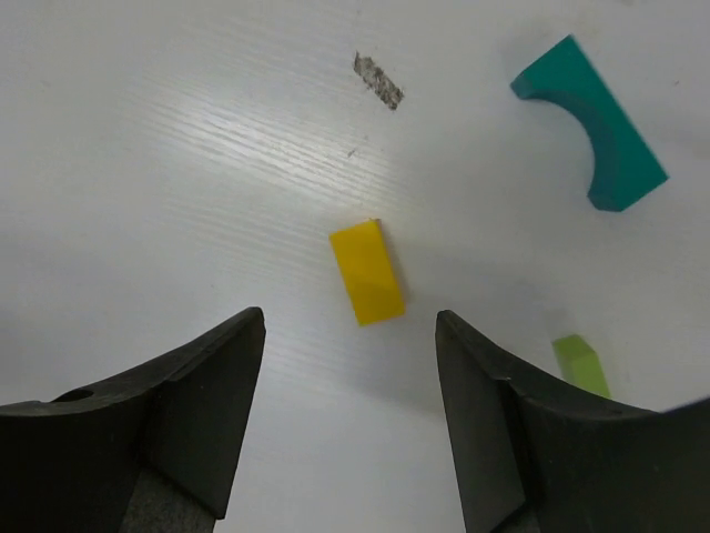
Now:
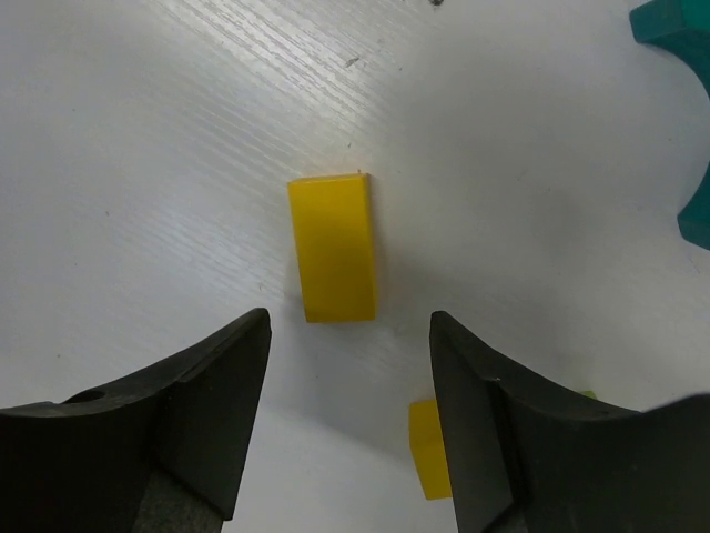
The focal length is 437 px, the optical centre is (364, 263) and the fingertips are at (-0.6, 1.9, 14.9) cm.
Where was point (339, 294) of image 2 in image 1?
[376, 300]
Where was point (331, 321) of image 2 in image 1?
[374, 322]
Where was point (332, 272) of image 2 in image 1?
[369, 287]
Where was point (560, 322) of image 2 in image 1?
[538, 289]
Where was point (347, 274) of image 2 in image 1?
[379, 286]
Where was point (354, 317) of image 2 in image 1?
[390, 315]
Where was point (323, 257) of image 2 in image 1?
[361, 278]
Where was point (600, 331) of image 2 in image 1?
[567, 288]
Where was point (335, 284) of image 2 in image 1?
[372, 294]
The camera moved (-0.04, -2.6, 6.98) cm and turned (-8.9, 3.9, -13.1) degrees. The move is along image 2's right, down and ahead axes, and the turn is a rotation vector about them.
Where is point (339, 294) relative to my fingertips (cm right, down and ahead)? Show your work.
In image 1: (376, 300)
Lens distortion: small
With the camera's turn undone = (376, 300) rotated by (8.9, -3.9, 13.1) degrees = (345, 231)
Disparity in y = 231 - 294 = -63 px
Pixels from centre = 231 - 263 = -32 px
Depth = (focal length · move down - pixels from centre · move ahead) / disparity = (437 · (-2.6) - (-32) · 6.98) / (-63) = (-1136.2 - (-223.36)) / (-63) = -912.84 / (-63) = 14.5 cm
Right of the camera = (x - centre x) · depth / focal length = (339 - 364) · 14.5 / 437 = -0.8 cm
Down from the camera = (y - centre y) · depth / focal length = (294 - 263) · 14.5 / 437 = 1.0 cm
Offset = (right, down, depth) - fingertips = (-0.8, 1.0, 14.5) - (-0.6, 1.9, 14.9) = (-0.2, -0.9, -0.4) cm
Between the fingers? yes
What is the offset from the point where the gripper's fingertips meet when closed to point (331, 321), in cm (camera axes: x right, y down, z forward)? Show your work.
In image 1: (374, 322)
Lens distortion: small
With the camera's turn undone = (374, 322) rotated by (8.9, -3.9, 13.1) degrees = (339, 252)
Disparity in y = 252 - 321 = -69 px
Pixels from centre = 252 - 263 = -11 px
Depth = (focal length · move down - pixels from centre · move ahead) / disparity = (437 · (-2.6) - (-11) · 6.98) / (-69) = (-1136.2 - (-76.78)) / (-69) = -1059.42 / (-69) = 15.4 cm
Right of the camera = (x - centre x) · depth / focal length = (331 - 364) · 15.4 / 437 = -1.2 cm
Down from the camera = (y - centre y) · depth / focal length = (321 - 263) · 15.4 / 437 = 2.0 cm
Offset = (right, down, depth) - fingertips = (-1.2, 2.0, 15.4) - (-0.6, 1.9, 14.9) = (-0.6, 0.1, 0.5) cm
Between the fingers? yes
